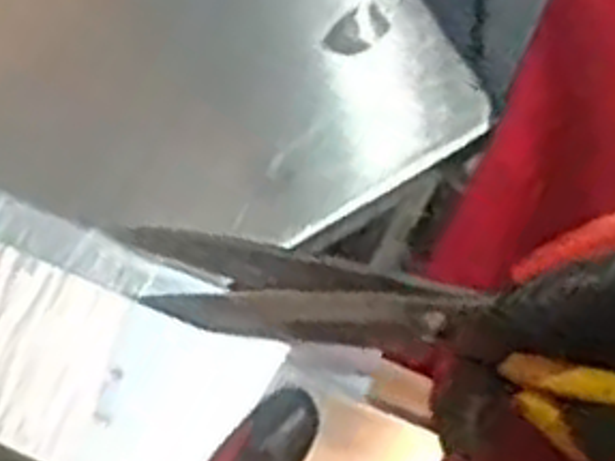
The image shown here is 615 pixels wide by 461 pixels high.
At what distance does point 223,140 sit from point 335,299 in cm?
20.3

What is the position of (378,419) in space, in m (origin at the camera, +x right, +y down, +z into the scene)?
(0.023, 0.061, 0.454)

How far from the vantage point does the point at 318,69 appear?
0.619 metres

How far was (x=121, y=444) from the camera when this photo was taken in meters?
0.460

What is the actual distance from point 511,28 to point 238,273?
0.636 feet

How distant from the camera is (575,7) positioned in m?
0.551

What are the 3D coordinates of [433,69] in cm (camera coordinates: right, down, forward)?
(5.2, -6.6, 59.9)

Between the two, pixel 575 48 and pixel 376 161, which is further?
pixel 376 161

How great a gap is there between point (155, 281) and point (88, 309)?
0.088 feet

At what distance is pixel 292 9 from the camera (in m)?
0.616

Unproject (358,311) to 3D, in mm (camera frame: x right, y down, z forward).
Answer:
(16, 26, 442)

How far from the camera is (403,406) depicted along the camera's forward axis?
47.3 centimetres

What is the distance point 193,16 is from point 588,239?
0.274 metres

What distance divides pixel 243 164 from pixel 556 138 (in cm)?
14.1

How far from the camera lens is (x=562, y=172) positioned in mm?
569

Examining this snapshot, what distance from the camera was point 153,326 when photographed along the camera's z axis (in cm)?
46.1

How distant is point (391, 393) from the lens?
0.473 meters

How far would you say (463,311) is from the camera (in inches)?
17.09
